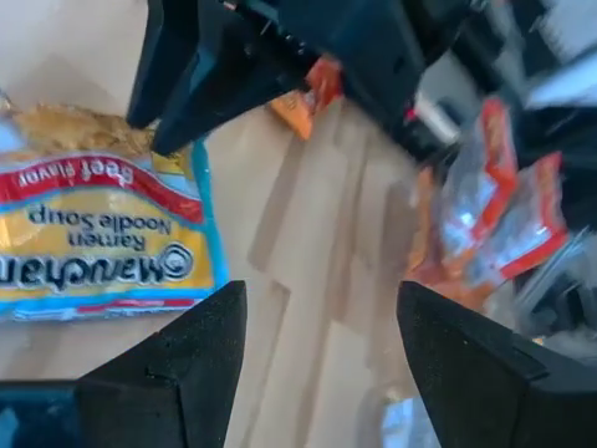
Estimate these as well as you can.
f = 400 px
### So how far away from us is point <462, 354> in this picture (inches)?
From where the picture was taken, point <462, 354> is about 2.9in away.

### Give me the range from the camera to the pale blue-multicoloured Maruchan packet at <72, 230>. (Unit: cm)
The distance from the camera to the pale blue-multicoloured Maruchan packet at <72, 230> is 18.0cm.

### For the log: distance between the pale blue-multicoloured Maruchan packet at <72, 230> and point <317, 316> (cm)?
The pale blue-multicoloured Maruchan packet at <72, 230> and point <317, 316> sit about 19.1cm from each other.

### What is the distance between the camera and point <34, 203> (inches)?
Point <34, 203> has a depth from the camera of 6.7in.

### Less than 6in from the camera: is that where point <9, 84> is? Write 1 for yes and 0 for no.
0

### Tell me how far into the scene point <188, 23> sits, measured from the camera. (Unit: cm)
Along the camera's viewing axis, point <188, 23> is 19.7cm out.

